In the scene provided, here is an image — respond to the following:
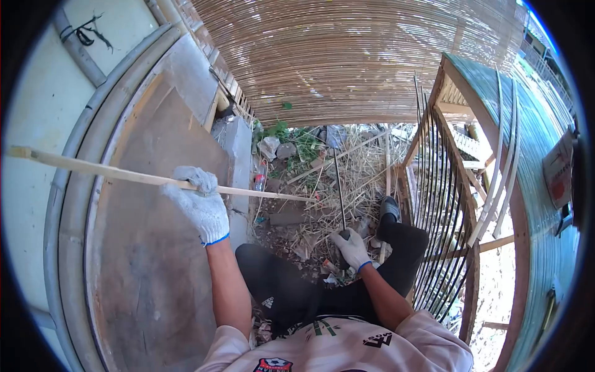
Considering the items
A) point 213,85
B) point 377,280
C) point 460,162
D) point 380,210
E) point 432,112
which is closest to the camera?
point 377,280

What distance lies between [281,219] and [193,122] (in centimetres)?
69.8

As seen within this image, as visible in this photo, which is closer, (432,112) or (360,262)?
(360,262)

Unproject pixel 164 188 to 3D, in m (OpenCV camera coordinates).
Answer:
(-0.197, 0.008, 0.240)

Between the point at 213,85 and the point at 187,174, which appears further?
the point at 213,85

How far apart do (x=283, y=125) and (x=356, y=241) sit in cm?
90.5

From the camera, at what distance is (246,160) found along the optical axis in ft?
3.70

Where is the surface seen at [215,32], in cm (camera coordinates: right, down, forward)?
(-38.8, -73.6, 64.9)

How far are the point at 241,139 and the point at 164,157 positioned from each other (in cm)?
63.0

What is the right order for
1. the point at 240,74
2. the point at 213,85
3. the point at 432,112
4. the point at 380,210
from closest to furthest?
the point at 432,112 < the point at 213,85 < the point at 380,210 < the point at 240,74

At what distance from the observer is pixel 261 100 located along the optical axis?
137.2 cm

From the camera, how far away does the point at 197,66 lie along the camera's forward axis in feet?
2.36

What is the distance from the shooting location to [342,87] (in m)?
1.37

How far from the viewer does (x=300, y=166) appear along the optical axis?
3.900 ft

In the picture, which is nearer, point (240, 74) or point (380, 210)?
point (380, 210)

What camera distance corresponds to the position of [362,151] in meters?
1.18

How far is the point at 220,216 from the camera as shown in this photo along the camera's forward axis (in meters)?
0.31

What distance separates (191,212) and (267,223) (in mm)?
847

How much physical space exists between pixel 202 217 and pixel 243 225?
0.73 metres

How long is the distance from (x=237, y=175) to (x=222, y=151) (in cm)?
15.7

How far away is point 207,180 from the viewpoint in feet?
1.01

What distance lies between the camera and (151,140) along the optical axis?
1.502ft

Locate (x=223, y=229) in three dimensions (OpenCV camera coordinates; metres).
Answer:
(-0.127, 0.083, 0.318)
